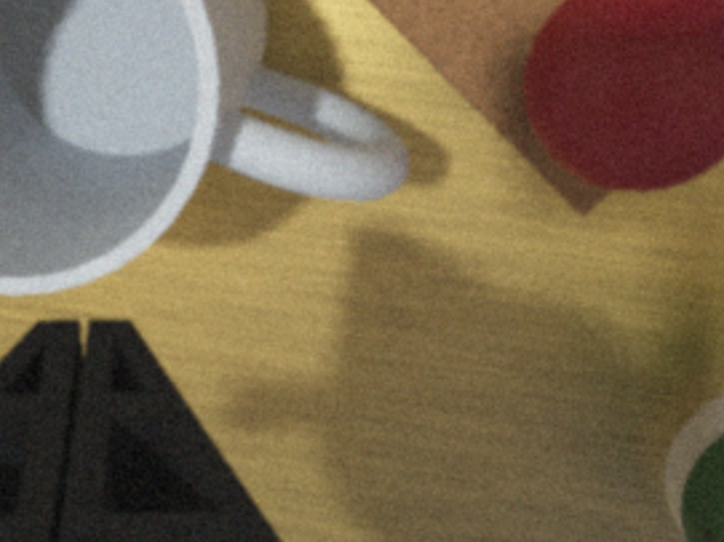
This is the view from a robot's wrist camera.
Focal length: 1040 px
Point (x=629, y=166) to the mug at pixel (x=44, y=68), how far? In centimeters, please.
14.7 cm

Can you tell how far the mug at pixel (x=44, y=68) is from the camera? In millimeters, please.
253 mm

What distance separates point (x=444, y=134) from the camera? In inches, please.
10.4 in

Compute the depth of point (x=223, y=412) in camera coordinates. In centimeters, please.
29.0 cm

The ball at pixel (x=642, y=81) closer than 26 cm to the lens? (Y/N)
Y

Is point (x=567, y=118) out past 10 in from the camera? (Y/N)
N

